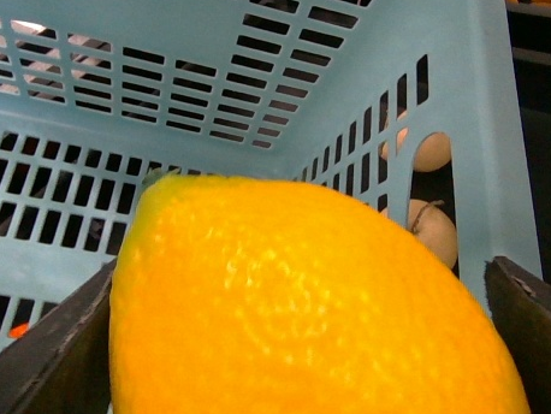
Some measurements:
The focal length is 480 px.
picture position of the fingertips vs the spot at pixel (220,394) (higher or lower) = Higher.
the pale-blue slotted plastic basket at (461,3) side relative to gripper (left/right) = Right.
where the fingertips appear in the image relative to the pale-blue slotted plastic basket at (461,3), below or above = Below.
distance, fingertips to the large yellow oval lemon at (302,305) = 3.3 cm.
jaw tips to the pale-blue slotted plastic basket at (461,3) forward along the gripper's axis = 12.5 cm.
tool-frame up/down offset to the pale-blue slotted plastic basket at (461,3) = 3.0 cm up.
